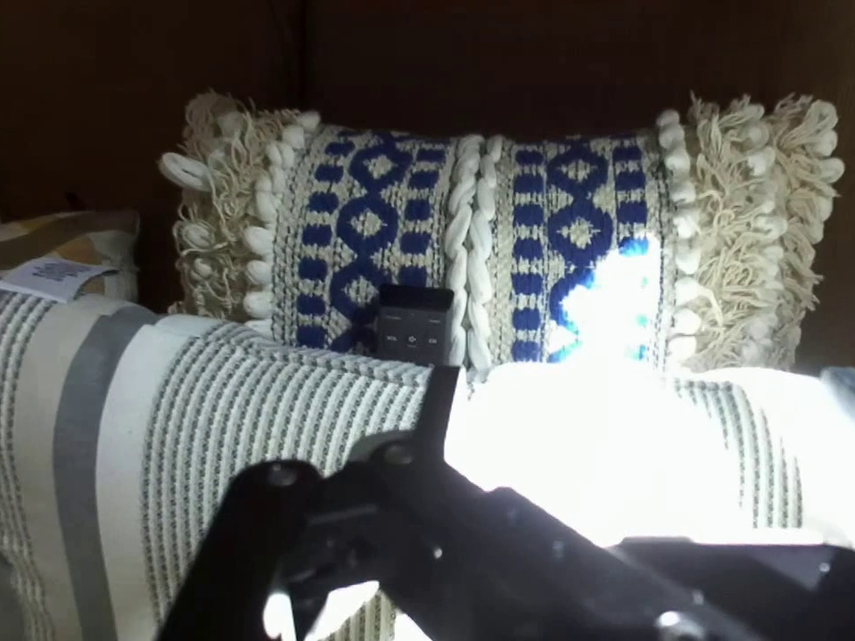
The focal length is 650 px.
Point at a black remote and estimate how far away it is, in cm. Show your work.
Pixel: (413, 328)
Edges: (371, 325), (452, 325)
Size in pixels = 452 - 371 = 81 px
Actual size ~ 5.0 cm
Distance = focal length * actual size / size in pixels = 650 * 5.0 / 81 = 40.1 cm
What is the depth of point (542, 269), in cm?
41.1
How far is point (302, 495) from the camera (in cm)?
10.3
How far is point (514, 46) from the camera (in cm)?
49.9
